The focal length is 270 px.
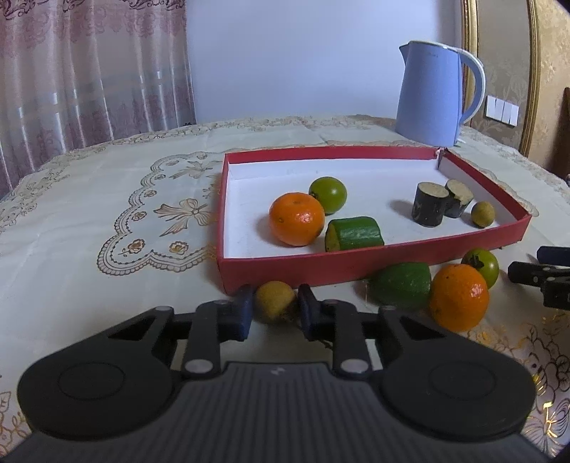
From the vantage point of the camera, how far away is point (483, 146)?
0.528 meters

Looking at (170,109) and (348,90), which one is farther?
(170,109)

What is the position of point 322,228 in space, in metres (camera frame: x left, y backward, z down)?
(-0.035, -0.207, 0.002)

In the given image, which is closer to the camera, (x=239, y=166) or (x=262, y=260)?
(x=262, y=260)

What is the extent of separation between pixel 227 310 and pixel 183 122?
1.352 metres

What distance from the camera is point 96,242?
0.724 feet

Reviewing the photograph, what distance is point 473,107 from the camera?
0.421 meters

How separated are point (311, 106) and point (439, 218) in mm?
1035

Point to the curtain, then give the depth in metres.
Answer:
(89, 78), 0.642 metres

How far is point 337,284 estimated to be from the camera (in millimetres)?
177

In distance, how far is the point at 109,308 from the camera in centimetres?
15.7

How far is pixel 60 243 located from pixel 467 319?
364 millimetres

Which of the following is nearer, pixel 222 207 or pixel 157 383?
pixel 157 383

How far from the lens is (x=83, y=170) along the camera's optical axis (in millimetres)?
396

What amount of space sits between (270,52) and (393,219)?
3.563 feet

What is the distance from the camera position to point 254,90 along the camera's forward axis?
3.681 feet

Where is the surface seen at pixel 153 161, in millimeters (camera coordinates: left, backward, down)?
(207, -401, -107)

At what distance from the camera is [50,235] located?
229mm

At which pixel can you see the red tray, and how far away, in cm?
(320, 270), 16.5 cm
